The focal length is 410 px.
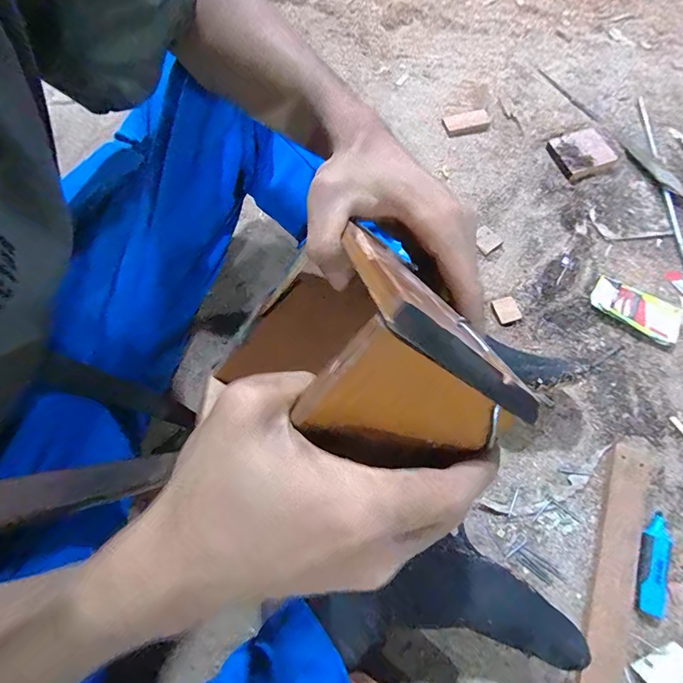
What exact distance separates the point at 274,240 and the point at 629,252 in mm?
534

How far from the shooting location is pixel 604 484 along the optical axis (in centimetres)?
46.4

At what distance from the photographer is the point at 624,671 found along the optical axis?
0.40 metres

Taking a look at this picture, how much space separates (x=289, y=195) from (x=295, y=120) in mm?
171

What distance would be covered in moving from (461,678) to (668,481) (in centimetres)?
31.4

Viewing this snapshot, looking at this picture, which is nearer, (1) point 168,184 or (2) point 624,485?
(1) point 168,184

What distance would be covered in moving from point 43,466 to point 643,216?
2.684 ft

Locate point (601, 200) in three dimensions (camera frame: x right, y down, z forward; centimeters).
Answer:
(41.3, -22.3, 64.6)

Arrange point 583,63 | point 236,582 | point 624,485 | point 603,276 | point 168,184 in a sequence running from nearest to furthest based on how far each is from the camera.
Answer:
point 236,582, point 168,184, point 624,485, point 603,276, point 583,63

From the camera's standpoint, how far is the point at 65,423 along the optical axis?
33.2 cm

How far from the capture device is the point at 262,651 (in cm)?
34.5

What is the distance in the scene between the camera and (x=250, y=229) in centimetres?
64.0

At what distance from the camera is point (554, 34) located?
920 mm

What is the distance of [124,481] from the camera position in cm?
33.2

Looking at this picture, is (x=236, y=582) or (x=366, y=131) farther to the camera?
(x=366, y=131)

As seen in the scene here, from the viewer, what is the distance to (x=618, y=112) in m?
0.73

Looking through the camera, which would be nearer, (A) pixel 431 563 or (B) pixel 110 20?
(B) pixel 110 20

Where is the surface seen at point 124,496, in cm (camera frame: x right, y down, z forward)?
(-17.3, 12.5, 32.6)

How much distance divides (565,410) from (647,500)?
12.3cm

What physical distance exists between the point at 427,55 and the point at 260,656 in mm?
1075

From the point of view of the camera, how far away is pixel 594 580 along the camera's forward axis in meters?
0.43

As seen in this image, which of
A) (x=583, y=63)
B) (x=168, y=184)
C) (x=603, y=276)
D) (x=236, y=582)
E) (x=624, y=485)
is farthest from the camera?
(x=583, y=63)

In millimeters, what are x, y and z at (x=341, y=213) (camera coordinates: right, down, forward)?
(0, -67, 213)
